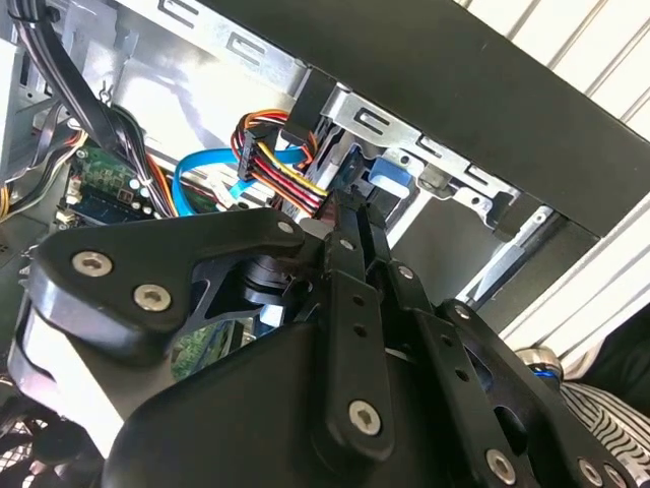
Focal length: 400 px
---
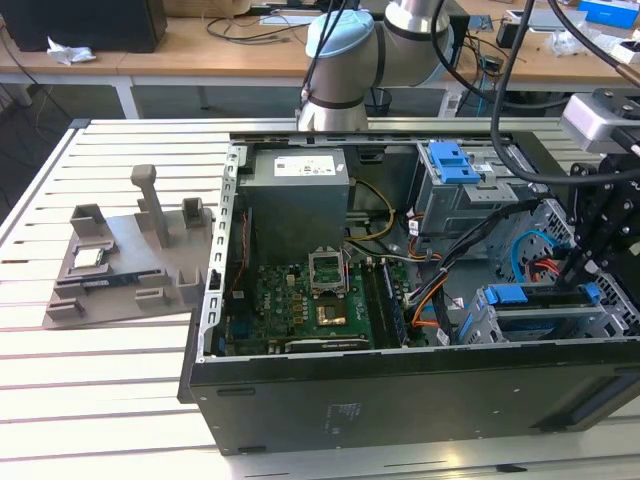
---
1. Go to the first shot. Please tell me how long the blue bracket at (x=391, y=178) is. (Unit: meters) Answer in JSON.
{"result_m": 0.017}
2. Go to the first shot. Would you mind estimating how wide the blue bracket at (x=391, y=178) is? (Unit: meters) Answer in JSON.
{"result_m": 0.011}
